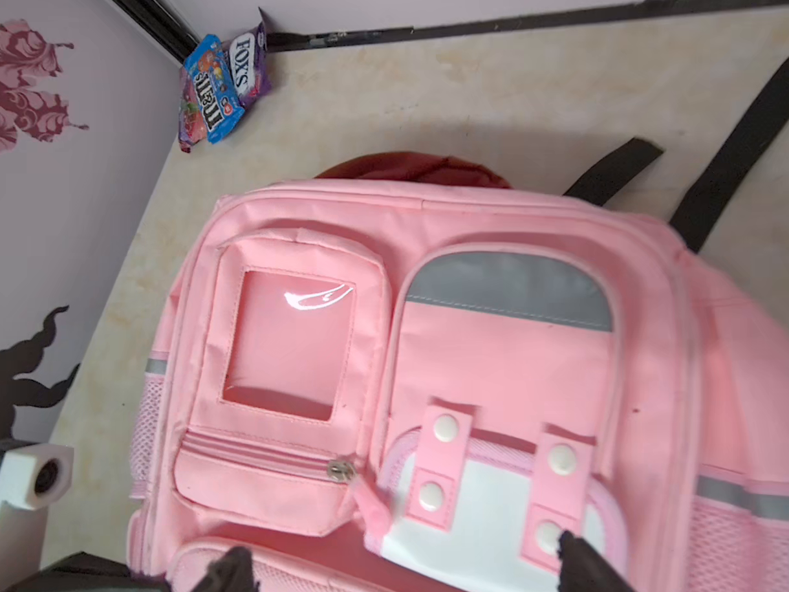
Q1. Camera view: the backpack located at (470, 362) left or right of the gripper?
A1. Confirmed: right.

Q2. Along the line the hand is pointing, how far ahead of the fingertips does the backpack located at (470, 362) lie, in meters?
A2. 0.137 meters or so.

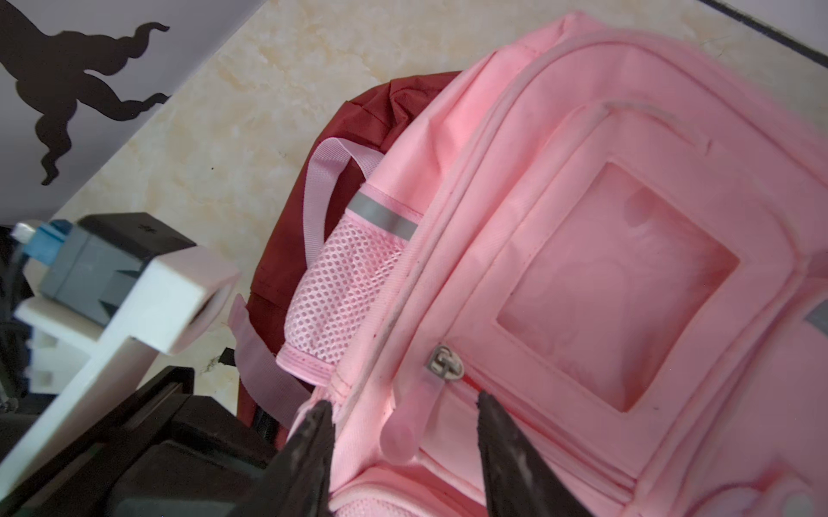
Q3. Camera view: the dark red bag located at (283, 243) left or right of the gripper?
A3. Confirmed: left.

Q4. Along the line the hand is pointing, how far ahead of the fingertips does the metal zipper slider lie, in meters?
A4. 0.021 meters or so.

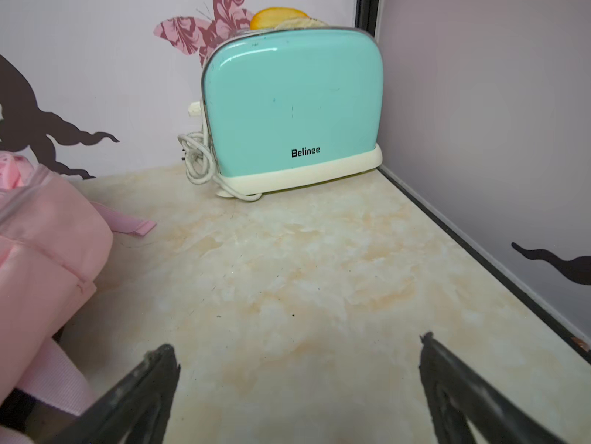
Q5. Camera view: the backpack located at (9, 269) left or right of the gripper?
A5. Confirmed: left.

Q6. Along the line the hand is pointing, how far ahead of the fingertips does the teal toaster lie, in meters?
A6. 0.292 meters or so.

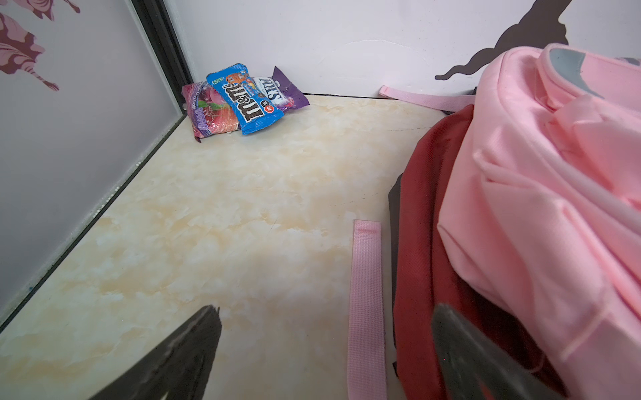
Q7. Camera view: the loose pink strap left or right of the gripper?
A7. Confirmed: right.

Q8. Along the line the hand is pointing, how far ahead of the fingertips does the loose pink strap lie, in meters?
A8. 0.056 meters or so.

